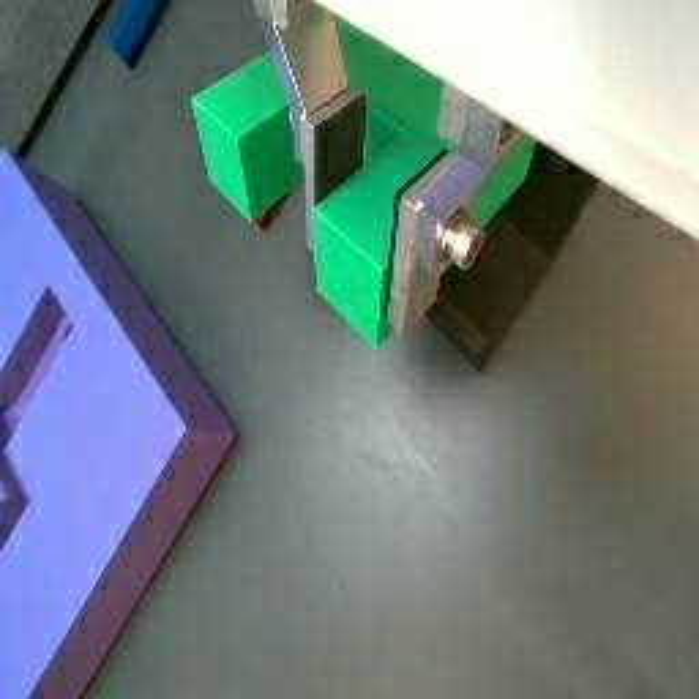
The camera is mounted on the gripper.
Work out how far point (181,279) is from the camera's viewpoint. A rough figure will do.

31 cm.

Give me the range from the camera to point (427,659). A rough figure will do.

22 cm.

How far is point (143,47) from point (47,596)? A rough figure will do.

31 cm.

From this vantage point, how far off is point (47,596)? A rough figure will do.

24 cm.

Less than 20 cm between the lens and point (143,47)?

No.

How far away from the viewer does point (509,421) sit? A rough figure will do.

22 cm.

